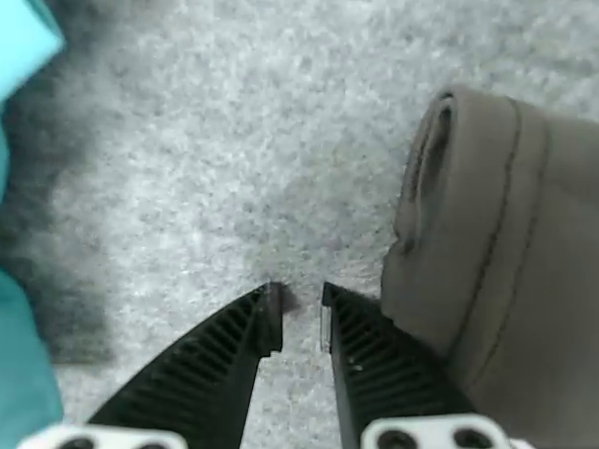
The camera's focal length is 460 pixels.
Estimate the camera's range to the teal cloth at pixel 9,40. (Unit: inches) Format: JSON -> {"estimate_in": 3.0}
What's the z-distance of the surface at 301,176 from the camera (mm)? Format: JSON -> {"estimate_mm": 109}
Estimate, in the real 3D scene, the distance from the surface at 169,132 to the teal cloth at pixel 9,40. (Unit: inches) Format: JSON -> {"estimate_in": 1.4}
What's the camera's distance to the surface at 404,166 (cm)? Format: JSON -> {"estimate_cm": 10.9}
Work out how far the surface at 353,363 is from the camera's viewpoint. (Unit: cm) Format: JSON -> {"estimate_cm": 9.3}
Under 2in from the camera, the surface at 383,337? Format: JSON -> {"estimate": false}
